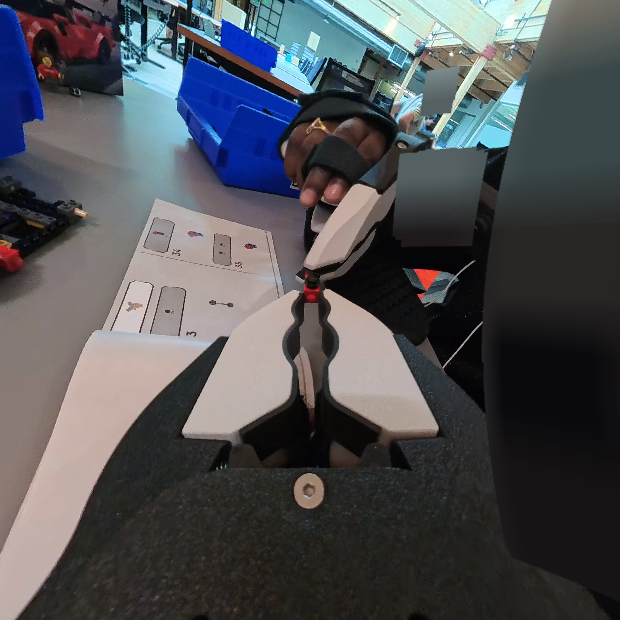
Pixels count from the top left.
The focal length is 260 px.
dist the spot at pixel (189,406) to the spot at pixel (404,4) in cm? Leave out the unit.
753.0

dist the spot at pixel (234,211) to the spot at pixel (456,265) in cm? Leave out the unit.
30.4

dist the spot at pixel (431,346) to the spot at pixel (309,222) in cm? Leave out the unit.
20.0

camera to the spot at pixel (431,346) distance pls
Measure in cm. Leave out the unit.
29.4

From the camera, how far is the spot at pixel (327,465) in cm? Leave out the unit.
15.7

